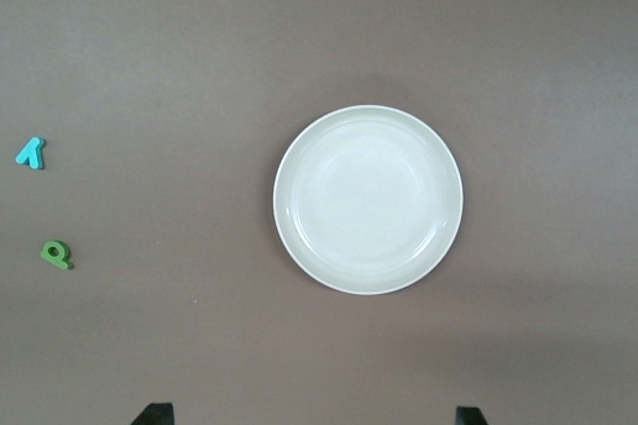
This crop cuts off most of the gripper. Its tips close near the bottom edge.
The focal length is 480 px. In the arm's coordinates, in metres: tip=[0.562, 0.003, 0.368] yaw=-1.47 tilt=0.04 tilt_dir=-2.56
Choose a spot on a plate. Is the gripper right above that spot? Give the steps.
Plate: pixel (367, 189)
Going straight down, the gripper lands at: (331, 249)
Error right in the image ≈ 0.040 m
Error up in the image ≈ 0.065 m
Image right, in the arm's axes = (cos(yaw), sin(yaw)) = (cos(-1.47), sin(-1.47)) = (0.101, -0.995)
Image up, in the arm's axes = (-sin(yaw), cos(yaw)) = (0.995, 0.101)
Move = error right × image right + error up × image up = 0.040 × (0.101, -0.995) + 0.065 × (0.995, 0.101) = (0.069, -0.033) m
Target = tip + move = (0.562, 0.003) + (0.069, -0.033) = (0.631, -0.030) m
Distance to move = √(0.069² + (-0.033)²) = 0.076 m
Lined up (within 0.02 m)? 0.076 ≥ 0.02, so no
